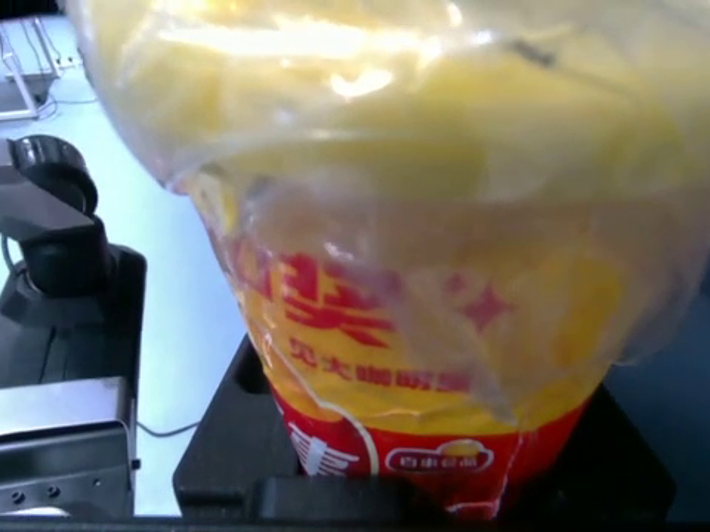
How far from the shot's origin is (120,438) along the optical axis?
0.393 metres

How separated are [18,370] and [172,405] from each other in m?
0.786

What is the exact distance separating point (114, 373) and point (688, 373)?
0.437 meters

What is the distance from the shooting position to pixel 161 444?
1080 millimetres

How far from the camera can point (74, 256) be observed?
44.2 cm

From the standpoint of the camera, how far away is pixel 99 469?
0.387 meters

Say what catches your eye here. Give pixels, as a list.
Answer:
- can [429, 296]

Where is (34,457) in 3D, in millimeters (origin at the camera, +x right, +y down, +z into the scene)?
(-252, 151, 376)

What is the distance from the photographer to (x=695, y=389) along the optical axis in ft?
0.954

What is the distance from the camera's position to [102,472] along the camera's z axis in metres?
0.387

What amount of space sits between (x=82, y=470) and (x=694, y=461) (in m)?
0.425

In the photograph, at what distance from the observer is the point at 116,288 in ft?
1.594

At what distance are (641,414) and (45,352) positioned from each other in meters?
0.468

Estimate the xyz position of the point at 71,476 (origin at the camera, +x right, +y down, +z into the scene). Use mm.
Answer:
(-226, 168, 382)

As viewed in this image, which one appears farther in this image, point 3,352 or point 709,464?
point 3,352

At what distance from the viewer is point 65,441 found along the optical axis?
38.2cm
